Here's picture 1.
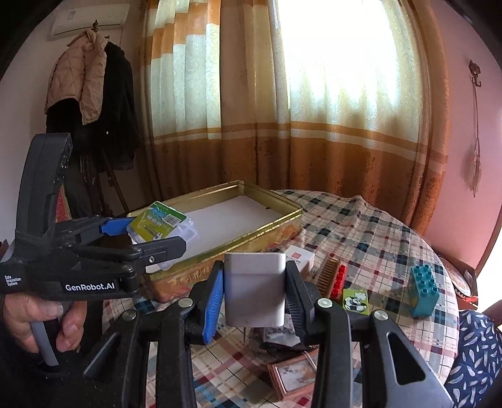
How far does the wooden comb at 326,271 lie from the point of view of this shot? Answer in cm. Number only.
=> 22.0
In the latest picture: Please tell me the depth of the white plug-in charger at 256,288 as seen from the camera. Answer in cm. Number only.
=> 9.8
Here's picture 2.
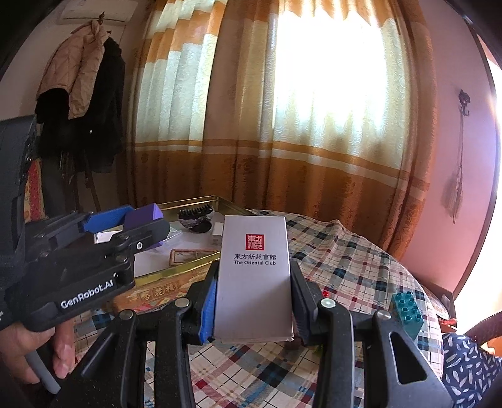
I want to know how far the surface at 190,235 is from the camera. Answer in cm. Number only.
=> 35.5
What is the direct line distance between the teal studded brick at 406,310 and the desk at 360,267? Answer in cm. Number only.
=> 15.6
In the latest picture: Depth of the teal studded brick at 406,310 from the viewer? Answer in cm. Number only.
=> 15.6
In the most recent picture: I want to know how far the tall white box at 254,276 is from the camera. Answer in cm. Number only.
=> 10.1
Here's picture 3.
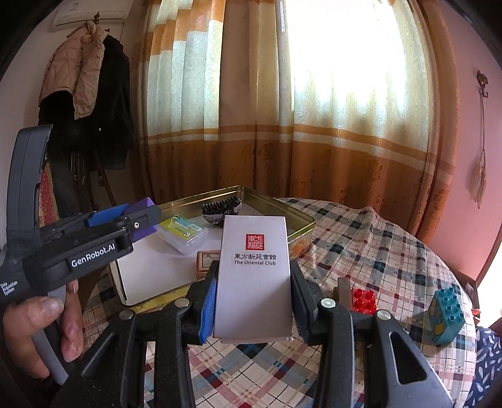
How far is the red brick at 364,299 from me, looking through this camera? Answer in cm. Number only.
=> 18.0
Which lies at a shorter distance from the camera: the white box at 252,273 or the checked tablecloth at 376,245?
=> white box
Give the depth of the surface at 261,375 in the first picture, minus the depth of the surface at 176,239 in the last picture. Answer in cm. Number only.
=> -13.0
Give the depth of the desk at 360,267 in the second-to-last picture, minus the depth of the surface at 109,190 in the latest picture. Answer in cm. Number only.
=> -76.6
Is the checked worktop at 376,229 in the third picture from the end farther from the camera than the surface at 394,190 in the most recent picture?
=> no
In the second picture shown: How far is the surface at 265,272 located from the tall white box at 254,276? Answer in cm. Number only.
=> 0.6
